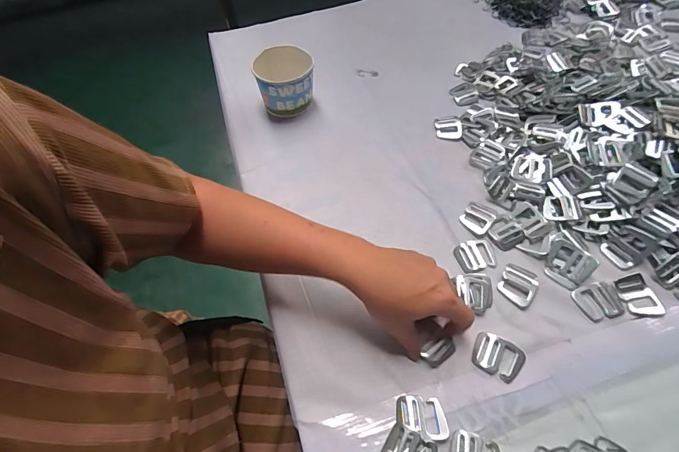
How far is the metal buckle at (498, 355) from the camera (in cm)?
36.5
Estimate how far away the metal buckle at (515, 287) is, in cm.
40.4
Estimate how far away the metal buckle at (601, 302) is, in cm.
39.0
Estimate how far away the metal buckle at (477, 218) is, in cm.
45.7
